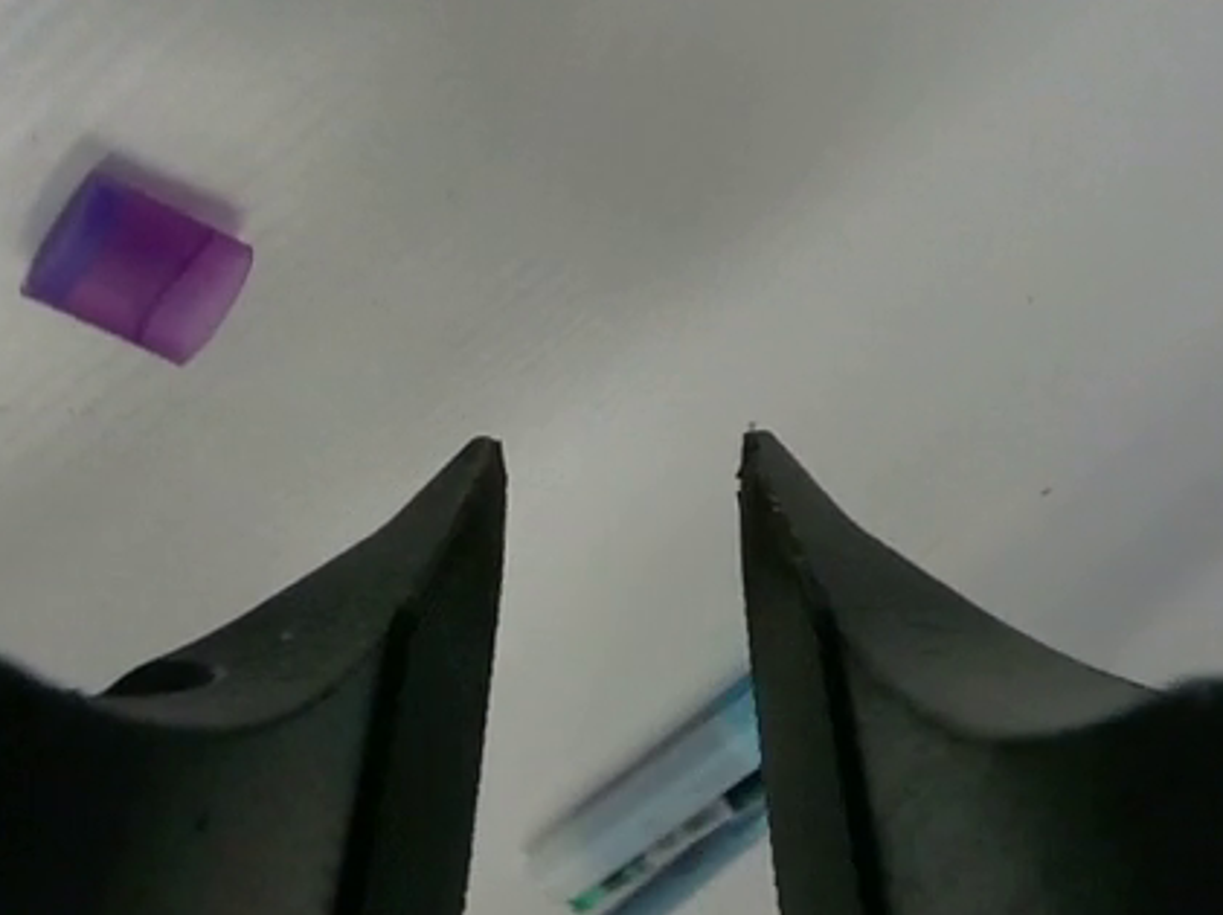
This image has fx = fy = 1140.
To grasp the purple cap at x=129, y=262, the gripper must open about 3 centimeters.
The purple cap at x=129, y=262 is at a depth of 20 centimeters.
